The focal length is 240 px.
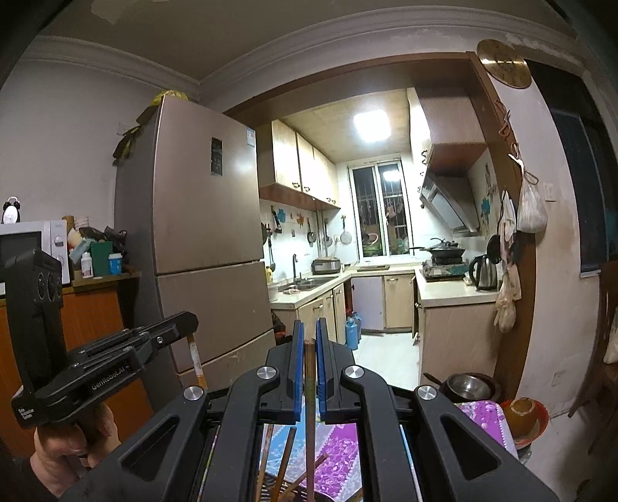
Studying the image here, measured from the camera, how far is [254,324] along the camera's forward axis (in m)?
1.036

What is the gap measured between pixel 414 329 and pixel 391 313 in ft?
1.160

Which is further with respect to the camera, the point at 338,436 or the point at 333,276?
the point at 333,276

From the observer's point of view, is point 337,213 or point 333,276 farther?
point 337,213

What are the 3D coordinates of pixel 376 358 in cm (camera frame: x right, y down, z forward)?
(67.0, 93.2, 214.7)

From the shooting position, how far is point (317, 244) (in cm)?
328.3

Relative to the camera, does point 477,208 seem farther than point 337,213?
No

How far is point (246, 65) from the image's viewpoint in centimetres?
116.7

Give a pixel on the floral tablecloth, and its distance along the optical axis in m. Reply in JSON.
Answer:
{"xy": [340, 452], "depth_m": 0.364}

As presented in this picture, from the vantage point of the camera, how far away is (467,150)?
110.2 cm

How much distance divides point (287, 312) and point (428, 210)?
2.339 metres

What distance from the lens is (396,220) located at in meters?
3.120

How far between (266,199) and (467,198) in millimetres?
1818

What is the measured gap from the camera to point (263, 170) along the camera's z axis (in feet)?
5.805

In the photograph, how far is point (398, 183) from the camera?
3017 mm

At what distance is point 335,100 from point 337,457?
168.2 centimetres

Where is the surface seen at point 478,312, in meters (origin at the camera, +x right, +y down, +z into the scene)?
(0.954, 0.275, 1.059)

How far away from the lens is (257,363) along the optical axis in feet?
3.302
